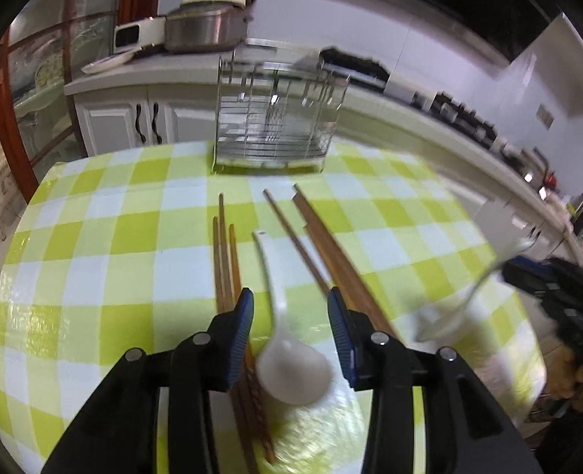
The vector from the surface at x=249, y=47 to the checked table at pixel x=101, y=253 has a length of 924 millimetres.
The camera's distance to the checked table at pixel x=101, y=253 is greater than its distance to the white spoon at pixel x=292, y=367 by 31 millimetres.
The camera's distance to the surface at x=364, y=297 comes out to 216 millimetres.
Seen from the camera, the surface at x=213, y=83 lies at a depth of 423 millimetres.
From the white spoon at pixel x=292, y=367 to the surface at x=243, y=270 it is 99 millimetres.
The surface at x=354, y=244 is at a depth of 265 millimetres.
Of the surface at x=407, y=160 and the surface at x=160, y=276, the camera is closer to the surface at x=160, y=276.
